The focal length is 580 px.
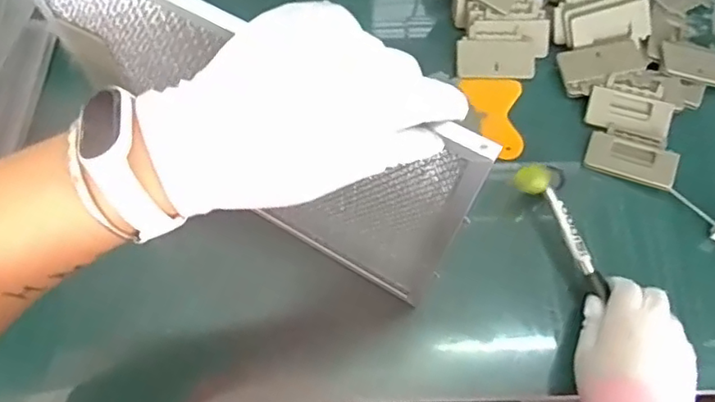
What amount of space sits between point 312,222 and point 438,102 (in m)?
0.251

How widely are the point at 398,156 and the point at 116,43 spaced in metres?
0.278

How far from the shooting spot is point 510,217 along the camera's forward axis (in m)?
0.623

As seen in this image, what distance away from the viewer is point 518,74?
0.636 m

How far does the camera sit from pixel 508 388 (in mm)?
555

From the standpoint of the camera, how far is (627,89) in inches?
24.25

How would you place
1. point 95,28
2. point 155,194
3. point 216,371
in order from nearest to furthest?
point 155,194 → point 95,28 → point 216,371

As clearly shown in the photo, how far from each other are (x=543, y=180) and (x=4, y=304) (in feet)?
1.437

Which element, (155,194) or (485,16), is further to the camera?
(485,16)

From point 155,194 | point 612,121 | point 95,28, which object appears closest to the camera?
point 155,194

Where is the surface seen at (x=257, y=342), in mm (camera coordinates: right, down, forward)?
(-94, 133, 549)

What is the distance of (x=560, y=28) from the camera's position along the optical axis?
2.126ft

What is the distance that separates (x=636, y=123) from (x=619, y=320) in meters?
0.238

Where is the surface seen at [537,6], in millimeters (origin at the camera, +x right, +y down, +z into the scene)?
(199, -216, 644)

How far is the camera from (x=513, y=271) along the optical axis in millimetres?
612

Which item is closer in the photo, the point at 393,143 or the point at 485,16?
the point at 393,143

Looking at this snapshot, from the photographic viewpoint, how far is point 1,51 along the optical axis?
0.545 metres

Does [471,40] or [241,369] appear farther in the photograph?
[471,40]

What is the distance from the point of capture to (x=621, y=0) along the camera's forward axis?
636mm

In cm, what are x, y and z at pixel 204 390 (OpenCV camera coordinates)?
(-14.0, 17.4, 53.4)

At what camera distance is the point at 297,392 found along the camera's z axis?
54.1cm

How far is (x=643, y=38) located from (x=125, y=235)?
59.5 centimetres

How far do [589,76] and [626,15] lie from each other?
83 mm
